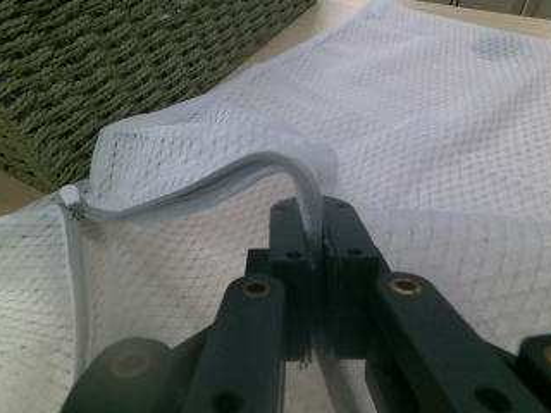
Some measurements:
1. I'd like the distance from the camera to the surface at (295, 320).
about 81 millimetres
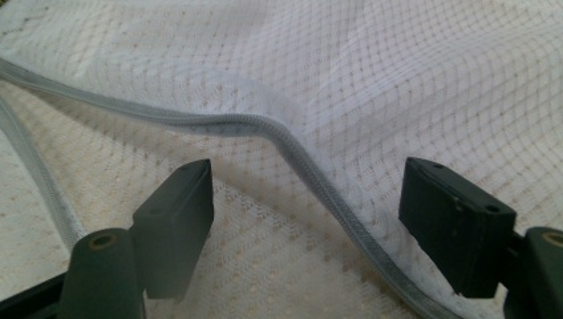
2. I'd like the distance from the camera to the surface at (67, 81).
about 161 millimetres
